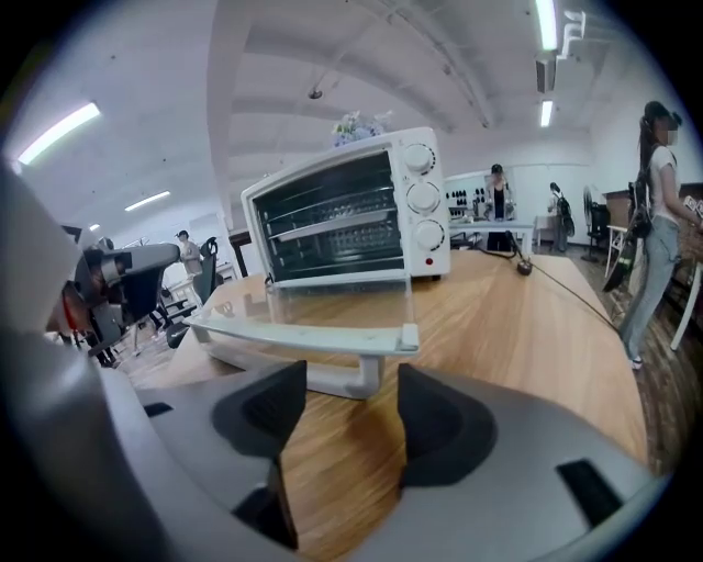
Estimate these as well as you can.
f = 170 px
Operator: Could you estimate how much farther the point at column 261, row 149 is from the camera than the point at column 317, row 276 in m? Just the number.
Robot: 3.00
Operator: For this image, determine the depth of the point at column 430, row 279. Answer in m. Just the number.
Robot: 0.31
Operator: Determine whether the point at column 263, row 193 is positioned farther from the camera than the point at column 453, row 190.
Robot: no
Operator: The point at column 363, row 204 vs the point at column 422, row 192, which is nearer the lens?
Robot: point at column 422, row 192
